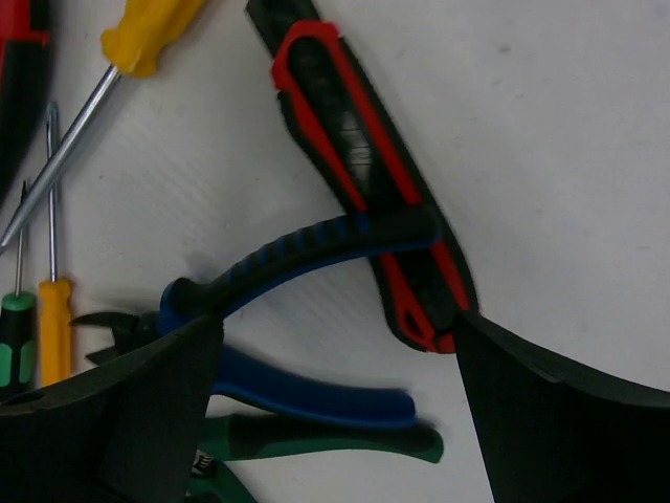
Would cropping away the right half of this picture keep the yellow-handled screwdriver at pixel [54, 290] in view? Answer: Yes
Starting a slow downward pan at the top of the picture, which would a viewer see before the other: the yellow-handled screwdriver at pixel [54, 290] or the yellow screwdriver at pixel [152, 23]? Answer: The yellow screwdriver
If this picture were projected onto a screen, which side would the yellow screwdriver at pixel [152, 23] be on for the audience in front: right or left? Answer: Left
